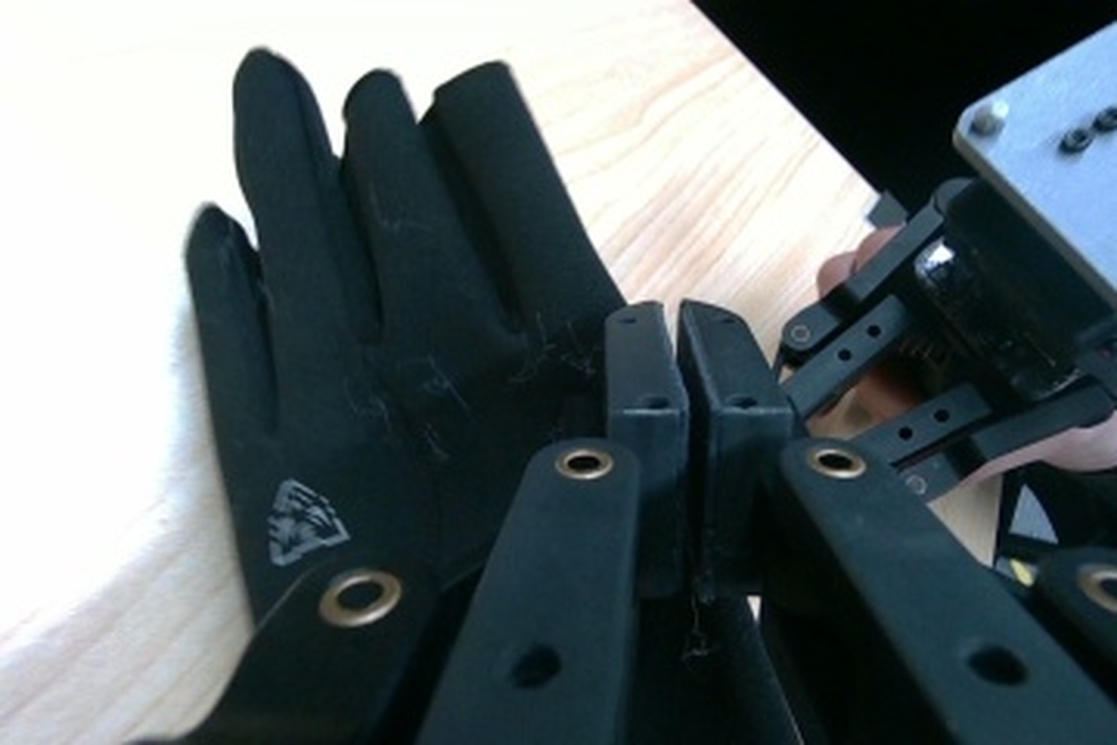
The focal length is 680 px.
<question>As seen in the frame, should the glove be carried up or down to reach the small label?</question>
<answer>down</answer>
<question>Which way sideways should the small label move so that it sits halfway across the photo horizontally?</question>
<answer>right</answer>
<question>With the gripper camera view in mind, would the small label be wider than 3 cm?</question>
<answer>nope</answer>
